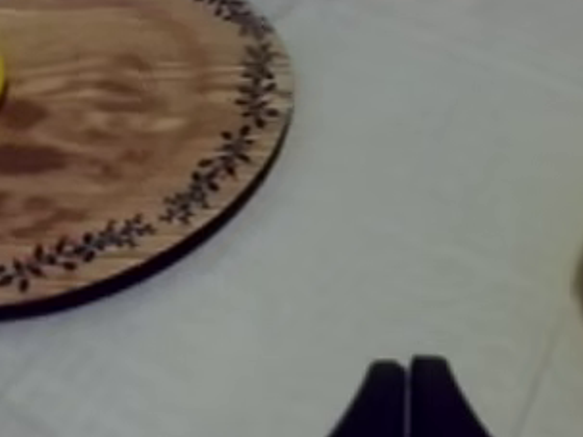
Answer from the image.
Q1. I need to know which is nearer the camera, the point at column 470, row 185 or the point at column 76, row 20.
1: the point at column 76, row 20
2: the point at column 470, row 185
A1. 2

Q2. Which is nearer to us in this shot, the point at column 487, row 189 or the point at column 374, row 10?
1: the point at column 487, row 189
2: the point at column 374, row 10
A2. 1

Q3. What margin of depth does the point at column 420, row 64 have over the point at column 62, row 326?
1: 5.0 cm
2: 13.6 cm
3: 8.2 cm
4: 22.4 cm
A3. 2

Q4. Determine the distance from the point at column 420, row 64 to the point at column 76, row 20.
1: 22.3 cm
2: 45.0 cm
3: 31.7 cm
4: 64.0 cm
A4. 1

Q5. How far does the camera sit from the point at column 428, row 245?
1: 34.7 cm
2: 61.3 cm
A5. 1

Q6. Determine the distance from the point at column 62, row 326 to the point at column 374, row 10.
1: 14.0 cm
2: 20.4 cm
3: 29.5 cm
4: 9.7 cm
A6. 3

